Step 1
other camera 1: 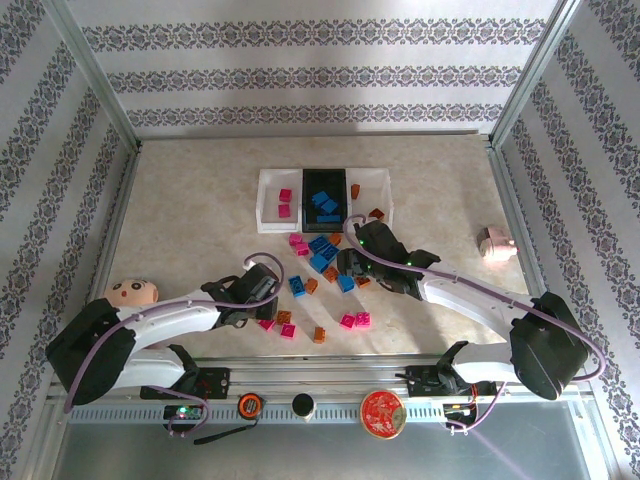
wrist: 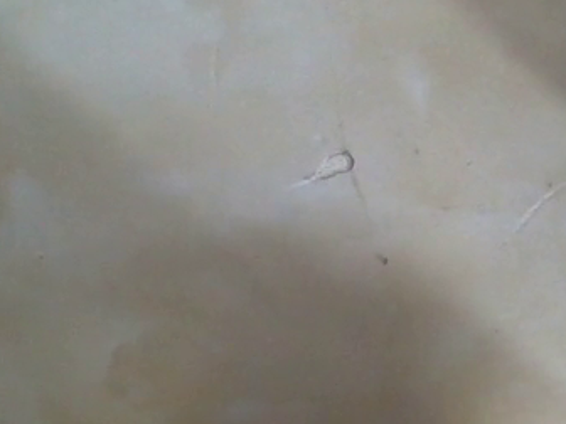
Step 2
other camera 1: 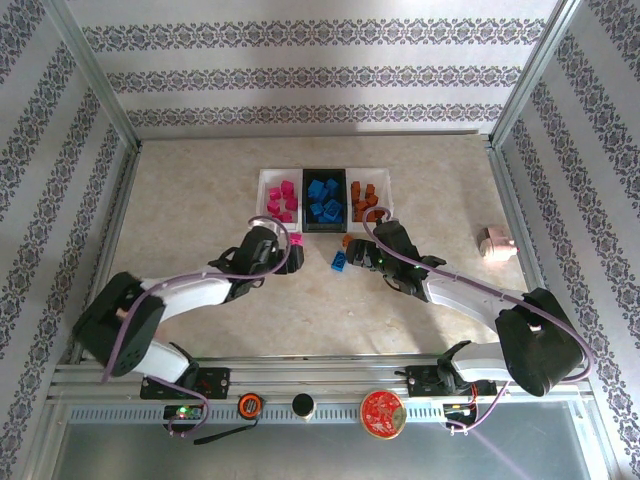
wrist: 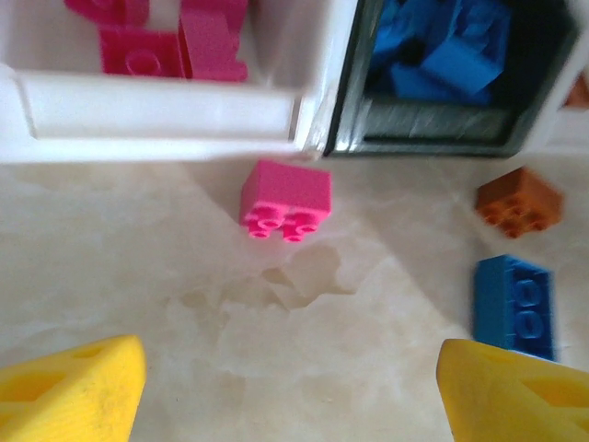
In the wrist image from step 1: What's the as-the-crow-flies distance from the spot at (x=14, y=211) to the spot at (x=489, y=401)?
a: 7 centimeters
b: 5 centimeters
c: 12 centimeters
a
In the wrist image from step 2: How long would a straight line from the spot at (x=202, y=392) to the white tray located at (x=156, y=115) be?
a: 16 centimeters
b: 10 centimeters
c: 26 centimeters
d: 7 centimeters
b
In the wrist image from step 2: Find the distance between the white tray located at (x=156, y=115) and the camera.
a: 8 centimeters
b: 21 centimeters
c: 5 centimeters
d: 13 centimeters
d
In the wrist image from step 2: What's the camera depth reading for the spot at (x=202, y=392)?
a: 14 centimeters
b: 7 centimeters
a
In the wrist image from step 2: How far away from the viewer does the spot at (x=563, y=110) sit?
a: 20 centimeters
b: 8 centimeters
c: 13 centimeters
a
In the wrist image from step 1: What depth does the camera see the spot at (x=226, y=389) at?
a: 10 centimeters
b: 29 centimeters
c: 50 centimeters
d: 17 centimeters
a
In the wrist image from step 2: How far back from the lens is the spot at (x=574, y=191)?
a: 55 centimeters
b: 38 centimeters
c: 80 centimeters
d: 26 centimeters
d
